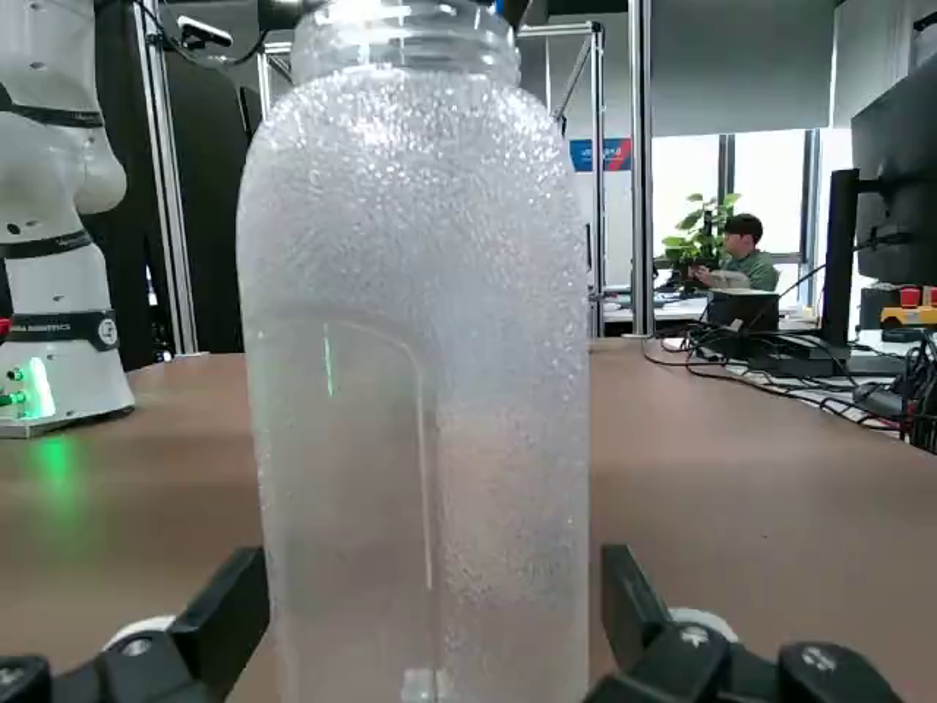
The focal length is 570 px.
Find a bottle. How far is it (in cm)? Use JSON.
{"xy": [417, 366], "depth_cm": 11.8}
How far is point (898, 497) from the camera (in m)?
0.43
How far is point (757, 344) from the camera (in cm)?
100.7
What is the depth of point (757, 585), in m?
0.32
